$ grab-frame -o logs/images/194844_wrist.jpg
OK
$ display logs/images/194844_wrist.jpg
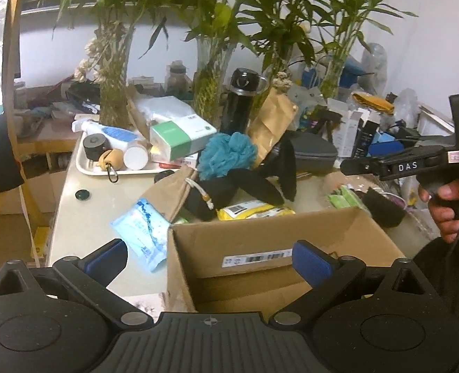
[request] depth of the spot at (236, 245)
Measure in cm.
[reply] 27.7 cm
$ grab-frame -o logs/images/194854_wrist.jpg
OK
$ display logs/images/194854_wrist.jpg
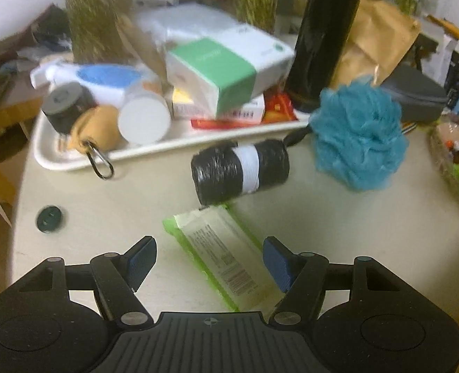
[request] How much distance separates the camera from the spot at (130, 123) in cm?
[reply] 23.8 cm
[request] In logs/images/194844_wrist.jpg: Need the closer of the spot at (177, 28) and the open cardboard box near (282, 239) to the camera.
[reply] the open cardboard box near (282, 239)
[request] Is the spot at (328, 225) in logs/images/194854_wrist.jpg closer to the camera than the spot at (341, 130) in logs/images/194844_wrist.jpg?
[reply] yep
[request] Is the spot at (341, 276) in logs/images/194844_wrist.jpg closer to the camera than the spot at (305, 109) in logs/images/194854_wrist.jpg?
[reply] yep
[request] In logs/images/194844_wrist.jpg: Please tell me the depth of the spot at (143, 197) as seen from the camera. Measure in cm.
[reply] 45.7 cm
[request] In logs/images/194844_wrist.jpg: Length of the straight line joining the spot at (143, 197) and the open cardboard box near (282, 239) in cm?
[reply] 27.6 cm
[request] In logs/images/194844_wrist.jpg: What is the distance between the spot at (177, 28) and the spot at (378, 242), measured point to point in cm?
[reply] 112.6 cm
